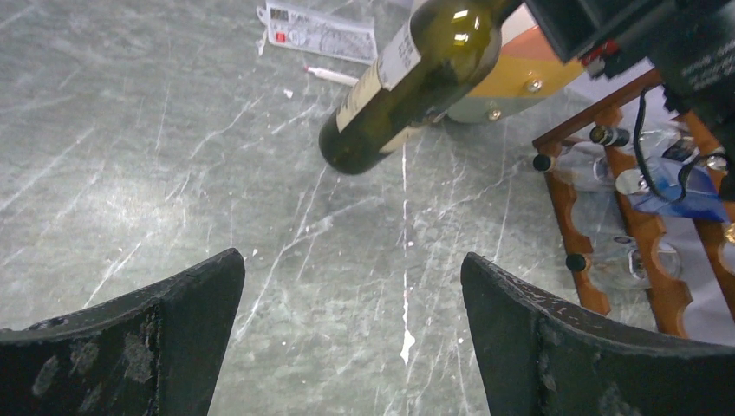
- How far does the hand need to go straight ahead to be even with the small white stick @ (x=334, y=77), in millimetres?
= 409
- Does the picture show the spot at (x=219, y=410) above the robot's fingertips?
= no
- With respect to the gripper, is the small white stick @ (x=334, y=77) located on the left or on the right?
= left
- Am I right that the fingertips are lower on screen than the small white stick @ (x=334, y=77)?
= yes
